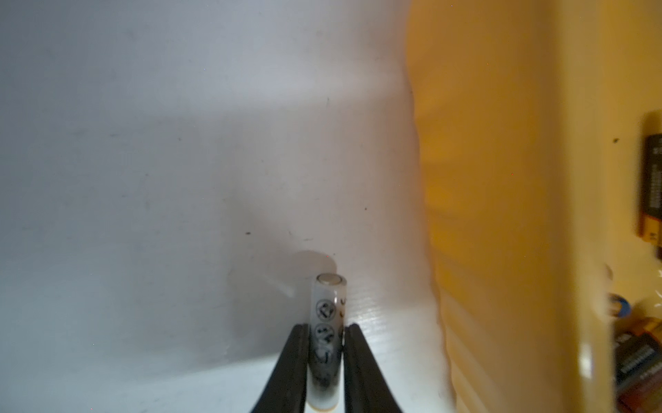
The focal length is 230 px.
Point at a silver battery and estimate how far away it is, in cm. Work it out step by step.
Position in the image: (326, 296)
Opposite edges: (309, 340), (343, 342)
Span in the image = √((343 − 309)² + (342 − 340)²) = 34 px
Physical span ≈ 1.3 cm
Depth = focal length × physical span / span in the image = 230 × 1.3 / 34 = 8.8 cm
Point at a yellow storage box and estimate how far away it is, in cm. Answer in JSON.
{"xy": [501, 214], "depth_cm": 4.9}
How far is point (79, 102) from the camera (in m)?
0.078
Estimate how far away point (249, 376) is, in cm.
9.9
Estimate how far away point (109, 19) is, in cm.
7.6
